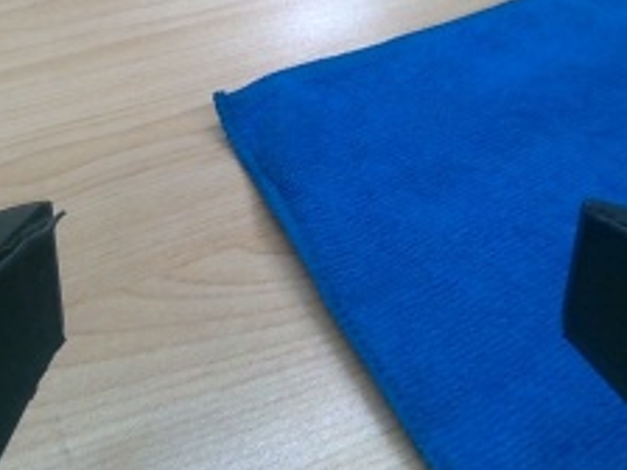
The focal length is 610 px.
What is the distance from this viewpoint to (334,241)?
0.598 feet

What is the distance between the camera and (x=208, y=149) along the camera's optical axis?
19.8cm

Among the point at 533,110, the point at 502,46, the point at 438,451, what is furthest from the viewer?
the point at 502,46

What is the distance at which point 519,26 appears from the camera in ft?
0.846

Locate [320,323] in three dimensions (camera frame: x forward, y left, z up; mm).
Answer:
(170, -1, -24)

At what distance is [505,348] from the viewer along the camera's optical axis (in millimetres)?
171

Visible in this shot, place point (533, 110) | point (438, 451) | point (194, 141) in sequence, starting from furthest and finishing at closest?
point (533, 110), point (194, 141), point (438, 451)

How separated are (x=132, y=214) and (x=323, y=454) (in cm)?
8.7

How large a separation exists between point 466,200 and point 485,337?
0.155 ft

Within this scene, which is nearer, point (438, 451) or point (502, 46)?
point (438, 451)

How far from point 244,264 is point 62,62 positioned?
107 millimetres

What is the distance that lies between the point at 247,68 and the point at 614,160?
131 mm

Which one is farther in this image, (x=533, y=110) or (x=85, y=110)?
(x=533, y=110)

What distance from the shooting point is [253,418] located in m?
0.153

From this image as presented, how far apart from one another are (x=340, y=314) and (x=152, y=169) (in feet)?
0.248

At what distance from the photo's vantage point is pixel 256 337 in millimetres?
164

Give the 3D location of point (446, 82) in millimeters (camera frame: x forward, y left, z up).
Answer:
(231, -49, 57)

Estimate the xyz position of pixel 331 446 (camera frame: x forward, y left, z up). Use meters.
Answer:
(0.152, -0.004, -0.051)

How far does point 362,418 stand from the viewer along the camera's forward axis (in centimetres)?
15.7

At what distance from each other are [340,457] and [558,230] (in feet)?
0.324

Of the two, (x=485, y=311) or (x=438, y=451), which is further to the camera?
(x=485, y=311)

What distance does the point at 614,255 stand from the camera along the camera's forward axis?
92mm

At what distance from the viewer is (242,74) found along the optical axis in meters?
0.221
